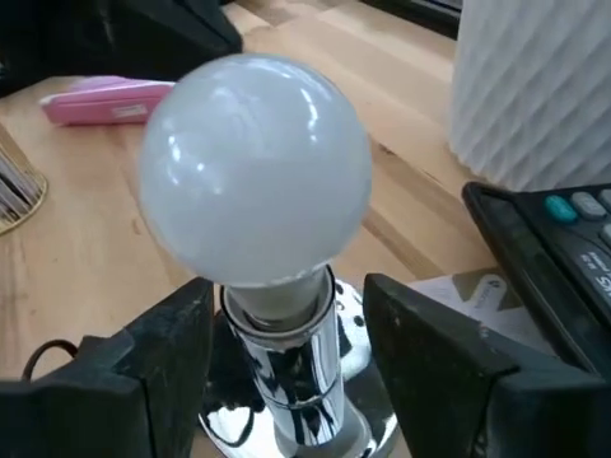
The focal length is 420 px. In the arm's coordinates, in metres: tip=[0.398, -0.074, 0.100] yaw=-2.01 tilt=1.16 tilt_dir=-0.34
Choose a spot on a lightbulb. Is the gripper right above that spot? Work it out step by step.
Lightbulb: at (255, 166)
Where the gripper would land: (292, 301)
Gap right in the picture ≈ 0.001 m
Gap up in the picture ≈ -0.004 m
Picture right, in the arm's axes = (cos(yaw), sin(yaw)) = (cos(-2.01), sin(-2.01)) = (-0.425, -0.905)
Picture up, in the arm's axes = (-sin(yaw), cos(yaw)) = (0.905, -0.425)
Move = gap right · picture right + gap up · picture up = 0.001 · (-0.425, -0.905) + (-0.004) · (0.905, -0.425) = (-0.004, 0.001) m
Goal = tip + move = (0.398, -0.074) + (-0.004, 0.001) = (0.394, -0.073) m
Distance to move = √((-0.004)² + 0.001²) = 0.004 m
Lined up (within 0.02 m)? 0.004 < 0.02, so yes
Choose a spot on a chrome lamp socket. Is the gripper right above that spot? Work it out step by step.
Chrome lamp socket: at (285, 363)
Where the gripper would land: (292, 301)
Gap right in the picture ≈ -0.006 m
Gap up in the picture ≈ -0.007 m
Picture right, in the arm's axes = (cos(yaw), sin(yaw)) = (cos(-2.01), sin(-2.01)) = (-0.425, -0.905)
Picture up, in the arm's axes = (-sin(yaw), cos(yaw)) = (0.905, -0.425)
Move = gap right · picture right + gap up · picture up = -0.006 · (-0.425, -0.905) + (-0.007) · (0.905, -0.425) = (-0.004, 0.008) m
Goal = tip + move = (0.398, -0.074) + (-0.004, 0.008) = (0.394, -0.066) m
Distance to move = √((-0.004)² + 0.008²) = 0.009 m
Lined up (within 0.02 m)? 0.009 < 0.02, so yes
